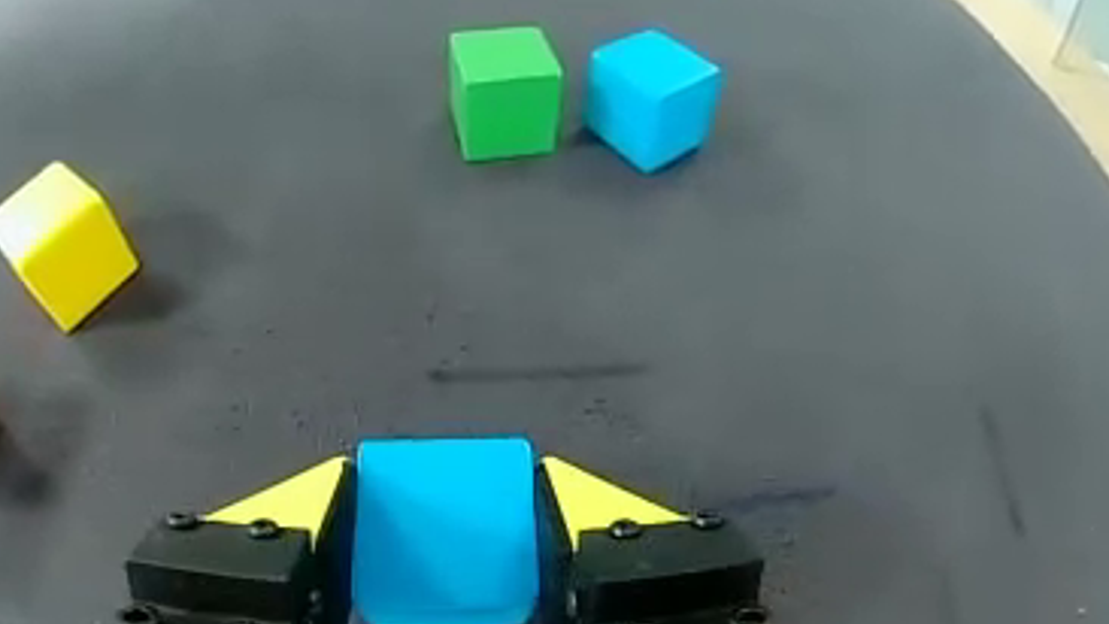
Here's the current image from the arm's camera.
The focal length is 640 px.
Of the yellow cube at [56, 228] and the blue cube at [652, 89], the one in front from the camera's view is the yellow cube.
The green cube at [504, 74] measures 3.3cm across.
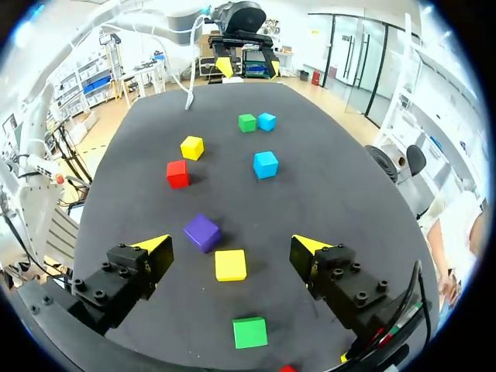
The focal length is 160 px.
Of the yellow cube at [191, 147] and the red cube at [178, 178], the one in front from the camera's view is the red cube.
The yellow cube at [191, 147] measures 4.1cm across.
